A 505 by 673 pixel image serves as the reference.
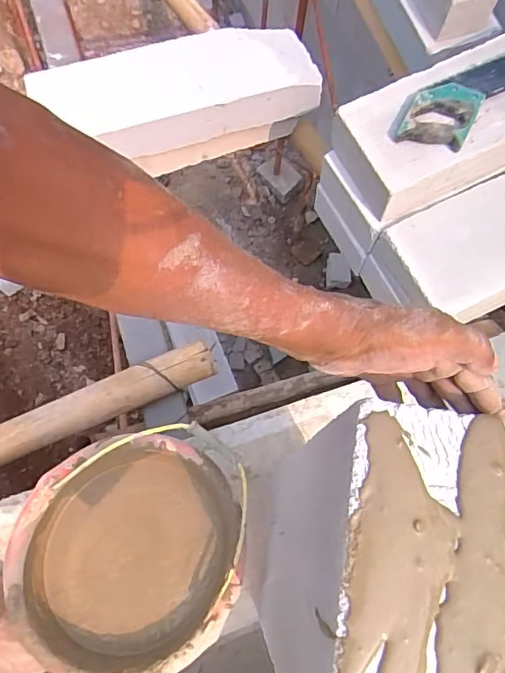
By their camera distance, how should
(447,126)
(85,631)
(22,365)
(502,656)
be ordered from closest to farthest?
1. (502,656)
2. (85,631)
3. (447,126)
4. (22,365)

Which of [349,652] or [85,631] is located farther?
[85,631]

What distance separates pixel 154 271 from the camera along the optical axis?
22.9 centimetres

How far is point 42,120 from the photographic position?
19.4 centimetres

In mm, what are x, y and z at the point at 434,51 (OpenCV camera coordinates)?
(398, -622, 1100)

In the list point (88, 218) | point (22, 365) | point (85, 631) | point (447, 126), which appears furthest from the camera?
point (22, 365)

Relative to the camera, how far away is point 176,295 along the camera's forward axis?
0.244m

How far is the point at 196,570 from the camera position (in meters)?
0.656

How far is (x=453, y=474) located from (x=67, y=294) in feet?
0.746

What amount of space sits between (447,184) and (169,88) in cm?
58.0

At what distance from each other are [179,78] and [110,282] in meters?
0.930

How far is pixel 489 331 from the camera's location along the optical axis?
1.036 m

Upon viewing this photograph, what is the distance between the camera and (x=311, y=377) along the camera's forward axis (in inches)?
42.02

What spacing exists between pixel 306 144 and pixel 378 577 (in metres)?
1.181

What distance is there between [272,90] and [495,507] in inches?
36.44

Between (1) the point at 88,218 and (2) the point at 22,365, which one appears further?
(2) the point at 22,365

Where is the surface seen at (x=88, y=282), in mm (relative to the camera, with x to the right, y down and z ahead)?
(-74, -24, 228)

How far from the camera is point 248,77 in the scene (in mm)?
997

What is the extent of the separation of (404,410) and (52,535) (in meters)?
0.549

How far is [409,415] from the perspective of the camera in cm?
29.4

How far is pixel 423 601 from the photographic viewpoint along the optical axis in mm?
259

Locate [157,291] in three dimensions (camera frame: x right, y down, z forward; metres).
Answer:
(-0.045, -0.021, 0.239)

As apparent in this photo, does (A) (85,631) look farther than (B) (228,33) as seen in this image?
No
